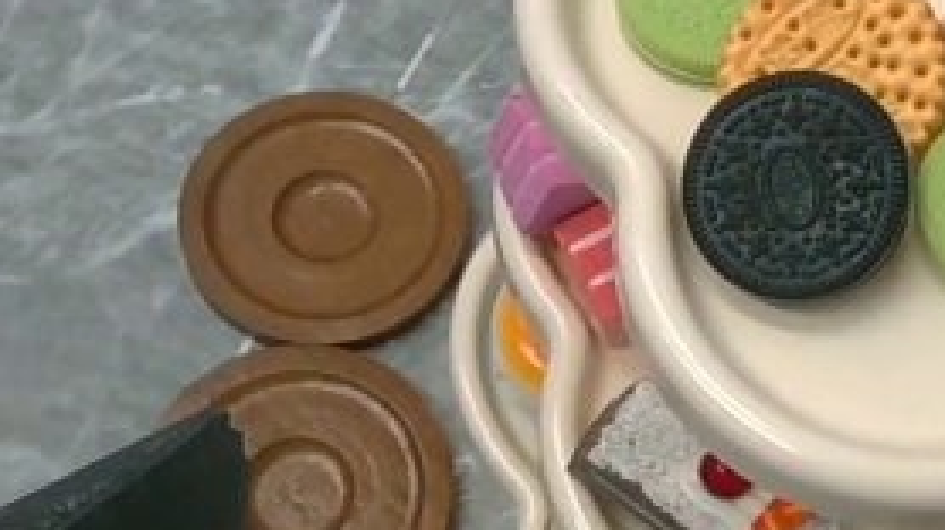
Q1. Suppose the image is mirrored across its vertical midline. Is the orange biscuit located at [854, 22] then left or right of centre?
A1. Left.

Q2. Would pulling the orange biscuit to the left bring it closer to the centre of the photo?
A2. Yes.

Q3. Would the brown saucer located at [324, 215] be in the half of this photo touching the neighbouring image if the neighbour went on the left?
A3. Yes.

